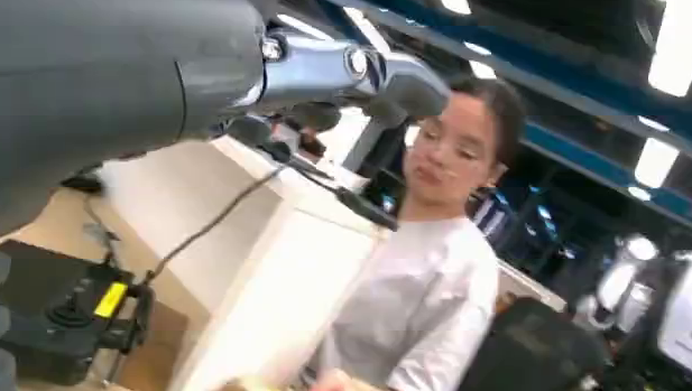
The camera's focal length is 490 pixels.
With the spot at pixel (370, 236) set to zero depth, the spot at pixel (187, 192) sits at 7 inches.
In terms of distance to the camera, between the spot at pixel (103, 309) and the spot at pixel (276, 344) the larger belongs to the spot at pixel (276, 344).
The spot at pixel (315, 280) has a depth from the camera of 20 inches.
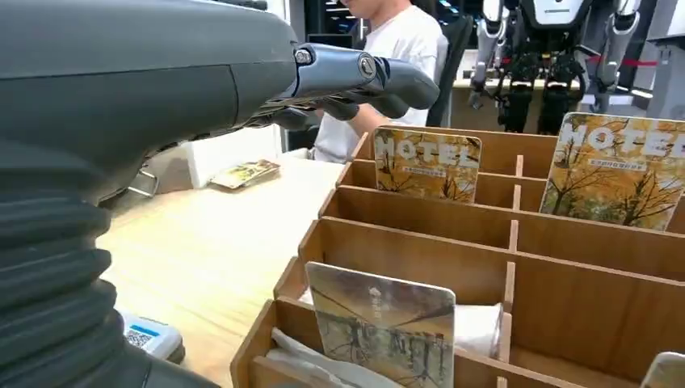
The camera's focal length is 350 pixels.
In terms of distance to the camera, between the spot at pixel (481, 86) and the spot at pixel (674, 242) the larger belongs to the spot at pixel (481, 86).
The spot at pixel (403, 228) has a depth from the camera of 8 inches.
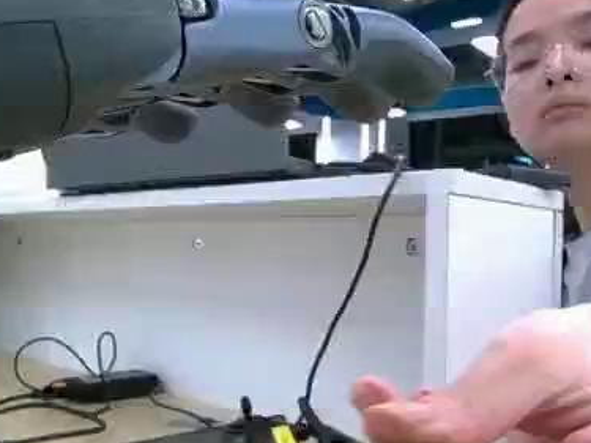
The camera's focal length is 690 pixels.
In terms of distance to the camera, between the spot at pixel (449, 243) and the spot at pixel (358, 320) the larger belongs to the spot at pixel (358, 320).
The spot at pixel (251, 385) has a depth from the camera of 30 inches.
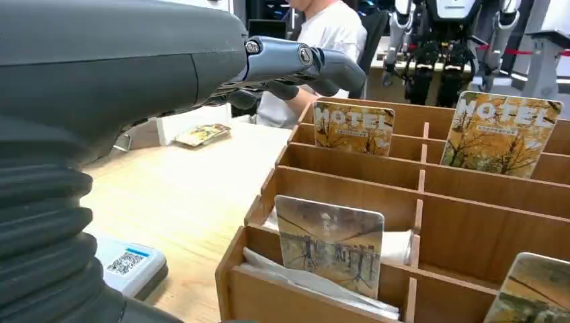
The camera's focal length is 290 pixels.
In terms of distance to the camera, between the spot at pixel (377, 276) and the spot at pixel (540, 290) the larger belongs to the spot at pixel (377, 276).
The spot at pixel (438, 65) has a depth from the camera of 80 inches.
